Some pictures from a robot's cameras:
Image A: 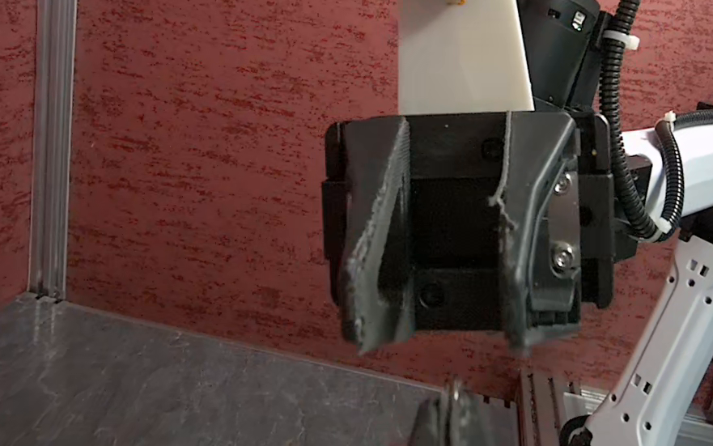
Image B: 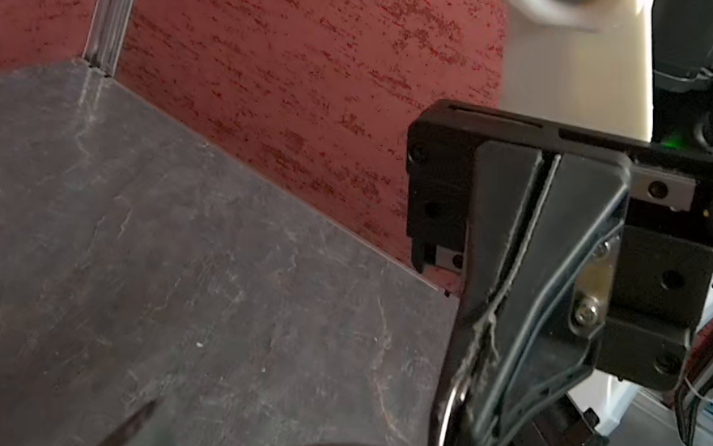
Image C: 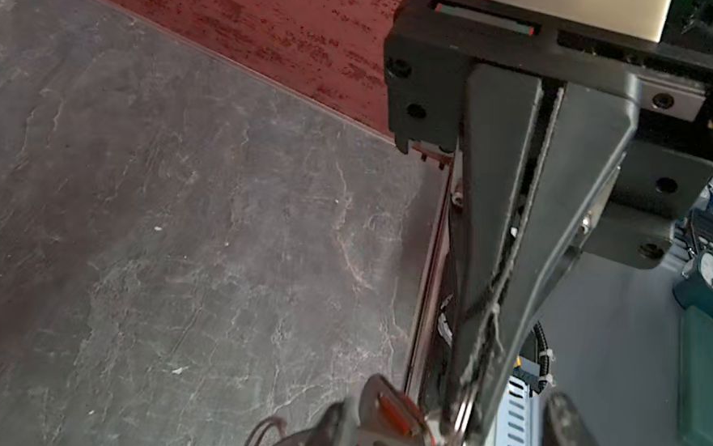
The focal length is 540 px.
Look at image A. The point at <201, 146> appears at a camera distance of 836 millimetres.
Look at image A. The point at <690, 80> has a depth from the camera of 640 millimetres.
